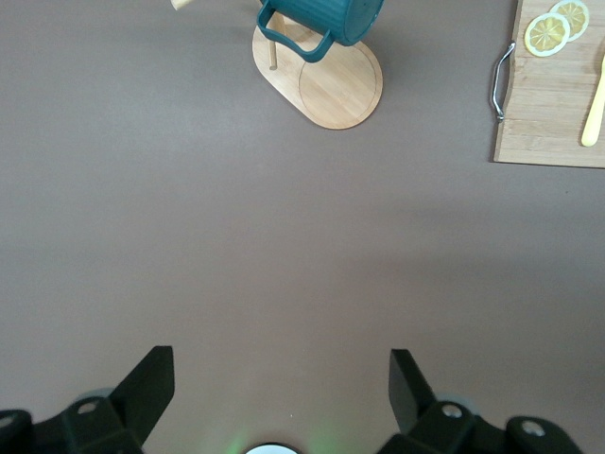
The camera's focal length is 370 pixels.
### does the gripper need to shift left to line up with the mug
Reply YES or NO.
NO

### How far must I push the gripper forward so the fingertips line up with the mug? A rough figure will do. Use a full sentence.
Looking down the gripper's axis, the fingertips are behind the mug by 17 centimetres.

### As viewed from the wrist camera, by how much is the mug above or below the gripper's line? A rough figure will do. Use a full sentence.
In the wrist camera image, the vertical offset of the mug from the gripper's pointing line is 23 centimetres up.

